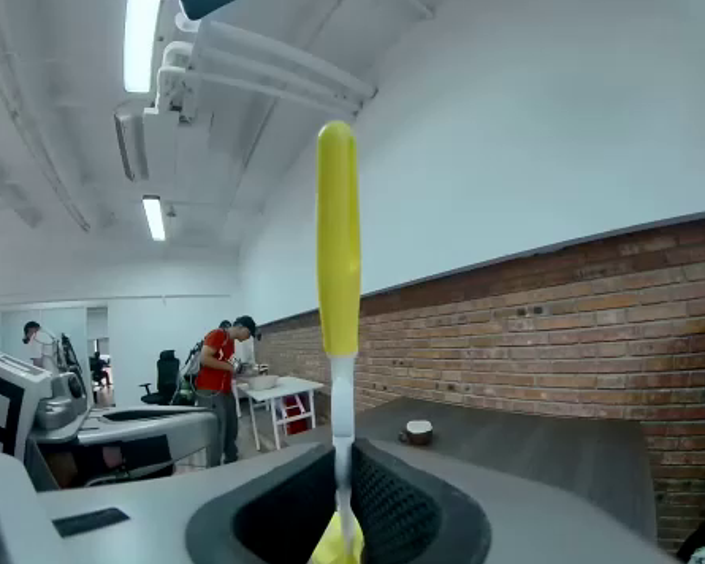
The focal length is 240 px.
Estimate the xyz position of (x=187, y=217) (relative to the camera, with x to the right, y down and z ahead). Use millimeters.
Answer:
(-2346, -995, 3044)

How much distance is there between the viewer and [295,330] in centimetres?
250.6

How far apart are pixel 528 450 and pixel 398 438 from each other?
1.536ft

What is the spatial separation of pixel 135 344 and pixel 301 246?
10.626 feet

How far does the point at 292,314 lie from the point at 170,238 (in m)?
2.888

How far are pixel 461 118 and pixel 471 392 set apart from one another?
50.75 inches

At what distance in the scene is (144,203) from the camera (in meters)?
2.071

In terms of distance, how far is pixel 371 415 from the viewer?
1054mm

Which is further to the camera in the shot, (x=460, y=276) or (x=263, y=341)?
(x=263, y=341)

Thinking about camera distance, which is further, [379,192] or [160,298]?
[160,298]

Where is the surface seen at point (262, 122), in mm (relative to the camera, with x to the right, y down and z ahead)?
(-775, -1422, 1885)

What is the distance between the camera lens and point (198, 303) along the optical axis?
3600mm

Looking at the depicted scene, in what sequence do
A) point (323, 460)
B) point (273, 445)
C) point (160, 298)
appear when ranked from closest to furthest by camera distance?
point (323, 460) < point (273, 445) < point (160, 298)

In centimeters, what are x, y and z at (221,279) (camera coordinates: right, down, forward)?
(-230.3, -9.6, 389.5)

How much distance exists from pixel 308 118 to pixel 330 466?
243.5cm

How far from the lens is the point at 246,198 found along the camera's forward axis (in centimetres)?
294.0

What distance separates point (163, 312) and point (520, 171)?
4.517 m

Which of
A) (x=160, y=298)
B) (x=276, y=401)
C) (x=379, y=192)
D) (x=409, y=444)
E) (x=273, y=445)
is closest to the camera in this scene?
(x=409, y=444)

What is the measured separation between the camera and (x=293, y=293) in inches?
89.30

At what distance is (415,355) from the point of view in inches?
50.70

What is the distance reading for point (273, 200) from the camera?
9.365 ft

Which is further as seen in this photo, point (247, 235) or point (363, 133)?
point (247, 235)

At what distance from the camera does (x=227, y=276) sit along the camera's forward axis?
3.961 metres
